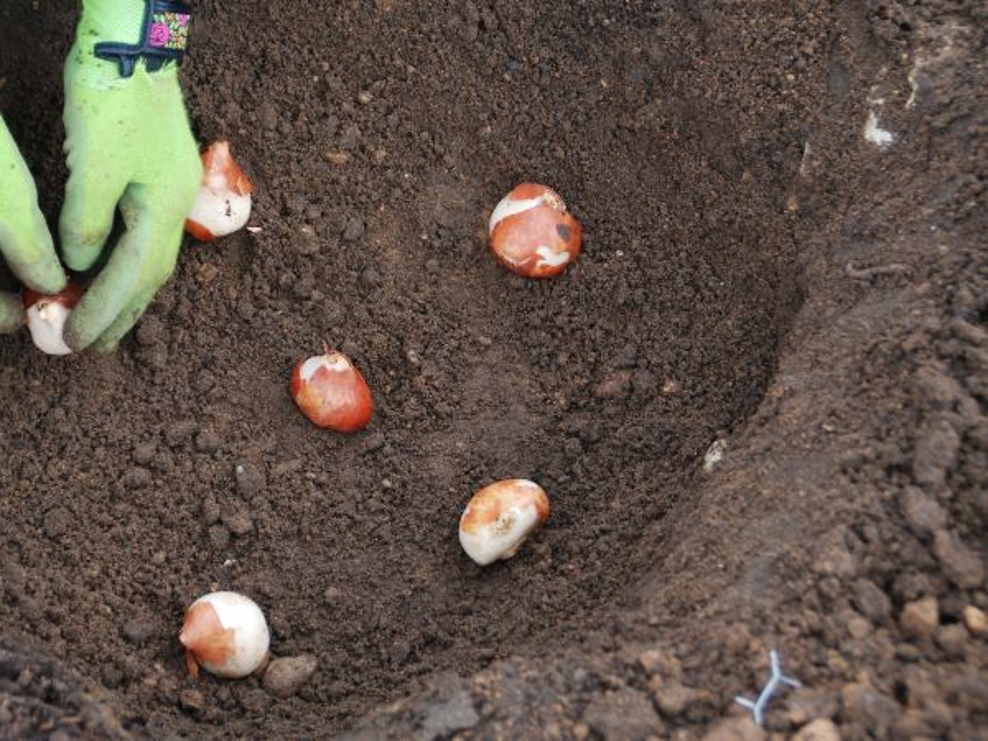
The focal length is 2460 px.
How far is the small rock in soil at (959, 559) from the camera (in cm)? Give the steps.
Opposite edges: (933, 534), (987, 578)
Physical size: about 2.8 cm
Apparent size = sqrt((987 - 933)^2 + (578 - 534)^2) = 70 px
Distance = focal length * physical size / apparent size = 2460 * 2.8 / 70 = 98.4 cm
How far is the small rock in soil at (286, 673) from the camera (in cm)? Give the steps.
Opposite edges: (262, 674), (315, 674)
Physical size: about 2.4 cm
Apparent size = 315 - 262 = 53 px
Distance = focal length * physical size / apparent size = 2460 * 2.4 / 53 = 111.4 cm
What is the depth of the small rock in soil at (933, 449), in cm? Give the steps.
Opposite edges: (945, 419), (924, 485)
Physical size: about 2.9 cm
Apparent size = sqrt((945 - 924)^2 + (485 - 419)^2) = 69 px
Distance = focal length * physical size / apparent size = 2460 * 2.9 / 69 = 103.4 cm
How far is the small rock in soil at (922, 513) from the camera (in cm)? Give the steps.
Opposite edges: (902, 489), (941, 529)
Physical size: about 2.3 cm
Apparent size = sqrt((941 - 902)^2 + (529 - 489)^2) = 56 px
Distance = focal length * physical size / apparent size = 2460 * 2.3 / 56 = 101.0 cm
